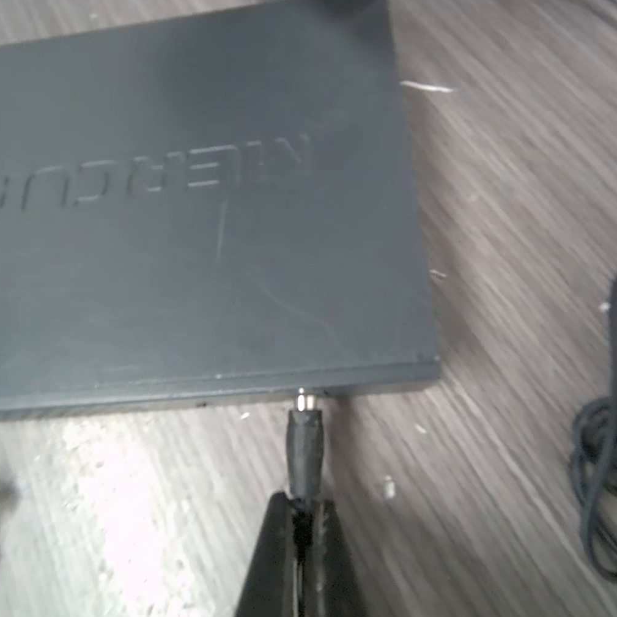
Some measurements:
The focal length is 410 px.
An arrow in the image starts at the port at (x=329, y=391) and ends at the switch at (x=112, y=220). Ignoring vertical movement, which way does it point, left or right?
left

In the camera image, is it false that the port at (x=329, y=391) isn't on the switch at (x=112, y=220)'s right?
yes

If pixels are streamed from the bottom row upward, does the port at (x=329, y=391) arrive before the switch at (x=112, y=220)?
yes

